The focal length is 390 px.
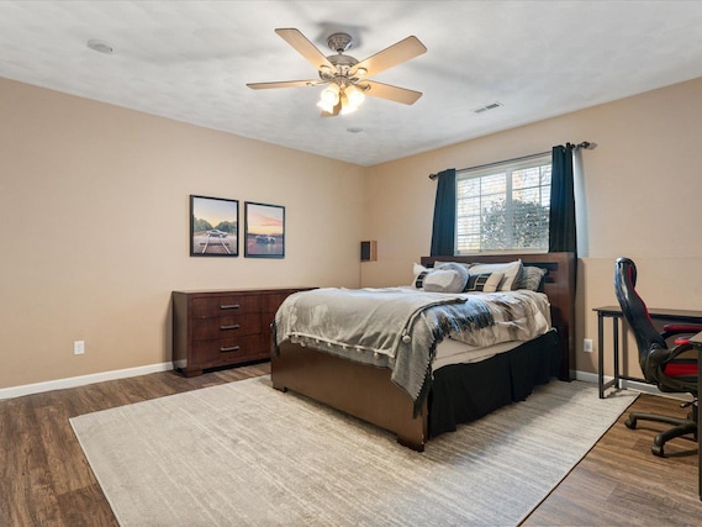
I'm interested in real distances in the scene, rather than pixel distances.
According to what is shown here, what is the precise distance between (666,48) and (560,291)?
2.09 meters

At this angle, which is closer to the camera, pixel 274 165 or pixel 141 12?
pixel 141 12

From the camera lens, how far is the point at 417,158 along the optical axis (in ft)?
18.0

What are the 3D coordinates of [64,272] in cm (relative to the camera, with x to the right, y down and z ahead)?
(-264, 8, 352)

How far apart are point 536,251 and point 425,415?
8.95ft

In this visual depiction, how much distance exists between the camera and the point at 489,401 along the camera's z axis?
9.13ft

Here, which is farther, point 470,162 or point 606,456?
point 470,162

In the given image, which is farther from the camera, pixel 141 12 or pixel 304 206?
pixel 304 206

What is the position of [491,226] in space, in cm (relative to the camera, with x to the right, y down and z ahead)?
(169, -45, 464)

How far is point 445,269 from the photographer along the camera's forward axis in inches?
161

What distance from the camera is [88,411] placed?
9.60 ft

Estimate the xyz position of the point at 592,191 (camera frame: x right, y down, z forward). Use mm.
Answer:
(2391, -710, 3842)

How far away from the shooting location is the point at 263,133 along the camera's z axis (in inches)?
184

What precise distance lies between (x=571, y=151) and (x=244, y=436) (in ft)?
13.0

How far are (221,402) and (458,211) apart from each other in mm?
3564

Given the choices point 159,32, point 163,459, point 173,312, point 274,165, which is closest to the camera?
point 163,459

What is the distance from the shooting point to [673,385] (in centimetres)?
222

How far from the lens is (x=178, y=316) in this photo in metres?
4.06

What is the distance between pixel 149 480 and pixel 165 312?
2461 mm

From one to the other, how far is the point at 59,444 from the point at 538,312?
12.1 ft

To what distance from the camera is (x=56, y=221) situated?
3479 mm

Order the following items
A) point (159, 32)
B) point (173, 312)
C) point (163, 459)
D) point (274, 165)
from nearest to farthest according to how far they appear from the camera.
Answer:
point (163, 459) < point (159, 32) < point (173, 312) < point (274, 165)

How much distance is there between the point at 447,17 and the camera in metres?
2.47
